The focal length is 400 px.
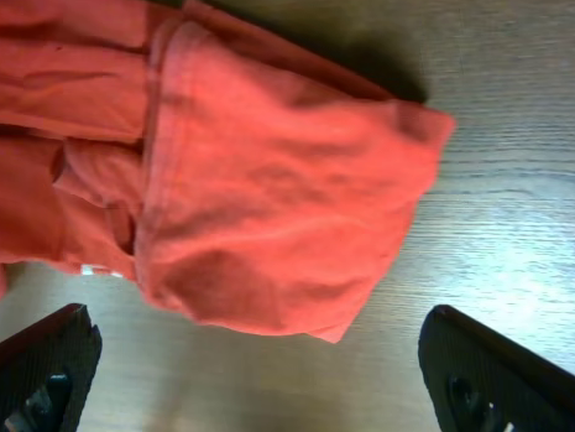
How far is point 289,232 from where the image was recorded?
8.96 inches

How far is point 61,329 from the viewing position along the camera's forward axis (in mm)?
79

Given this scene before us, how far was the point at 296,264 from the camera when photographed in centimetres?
23.7

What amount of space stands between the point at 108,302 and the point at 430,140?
0.27 m

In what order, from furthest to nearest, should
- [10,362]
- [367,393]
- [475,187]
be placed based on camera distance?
[367,393], [475,187], [10,362]

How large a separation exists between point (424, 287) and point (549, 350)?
3.88 inches

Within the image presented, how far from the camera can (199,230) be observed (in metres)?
0.23

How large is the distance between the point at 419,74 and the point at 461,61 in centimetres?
2.1

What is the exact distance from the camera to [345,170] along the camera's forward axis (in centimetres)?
20.2

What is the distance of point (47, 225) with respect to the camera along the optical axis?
252 millimetres

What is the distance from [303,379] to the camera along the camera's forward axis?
327 millimetres

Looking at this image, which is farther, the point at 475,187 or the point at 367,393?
the point at 367,393

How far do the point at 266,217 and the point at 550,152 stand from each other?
16.0cm

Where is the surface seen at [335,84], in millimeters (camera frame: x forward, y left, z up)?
(206, -24, 67)

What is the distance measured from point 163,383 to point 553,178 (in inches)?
13.07

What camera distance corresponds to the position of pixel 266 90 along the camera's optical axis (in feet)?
0.63

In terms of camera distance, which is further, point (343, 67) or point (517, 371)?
point (343, 67)

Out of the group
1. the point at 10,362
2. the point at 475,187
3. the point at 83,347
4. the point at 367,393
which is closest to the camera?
the point at 10,362

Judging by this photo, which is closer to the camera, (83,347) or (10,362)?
(10,362)

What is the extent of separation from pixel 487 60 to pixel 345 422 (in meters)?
0.29

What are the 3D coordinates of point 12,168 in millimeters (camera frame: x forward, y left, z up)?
(235, 170, 29)

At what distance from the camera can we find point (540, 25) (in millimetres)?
204

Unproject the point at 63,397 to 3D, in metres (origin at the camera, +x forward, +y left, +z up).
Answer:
(0.081, 0.048, -0.039)
